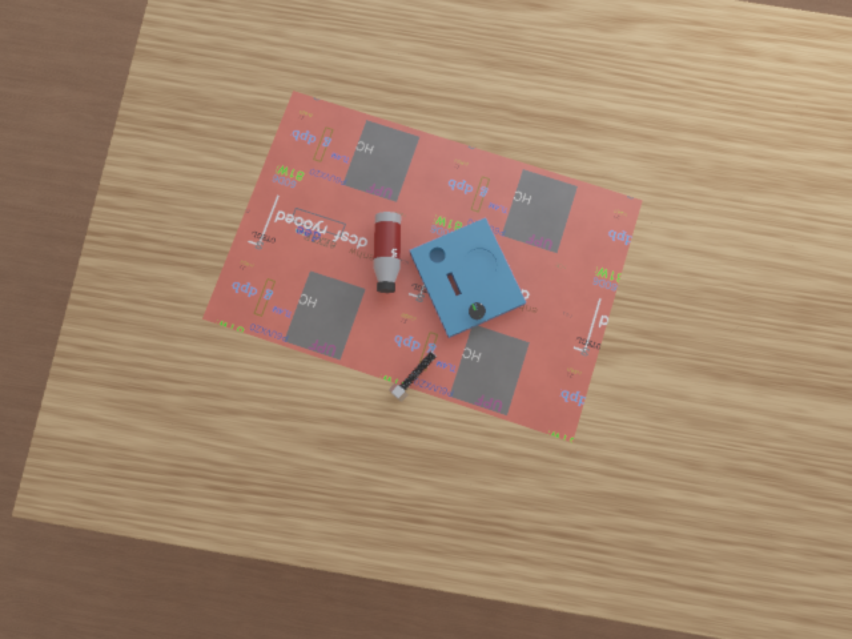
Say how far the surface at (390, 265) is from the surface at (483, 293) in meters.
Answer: ~0.156 meters.
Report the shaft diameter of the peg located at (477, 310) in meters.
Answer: ~0.027 meters.
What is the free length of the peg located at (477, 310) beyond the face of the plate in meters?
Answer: ~0.007 meters.
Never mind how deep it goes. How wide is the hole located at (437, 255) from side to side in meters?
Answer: ~0.027 meters.
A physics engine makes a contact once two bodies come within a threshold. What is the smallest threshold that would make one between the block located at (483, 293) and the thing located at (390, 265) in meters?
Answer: ~0.014 meters.
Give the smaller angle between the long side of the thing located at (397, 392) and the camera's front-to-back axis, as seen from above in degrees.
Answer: ~41°.
